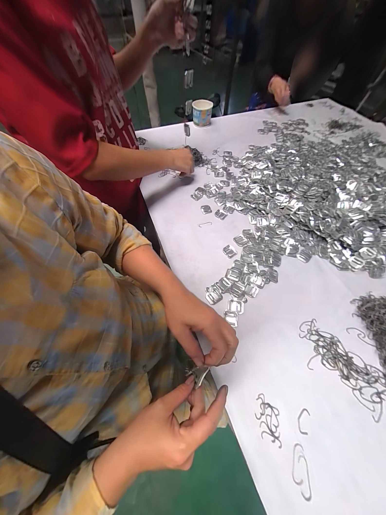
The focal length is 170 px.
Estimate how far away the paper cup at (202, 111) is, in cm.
78.2
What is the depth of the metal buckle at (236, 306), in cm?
38.5
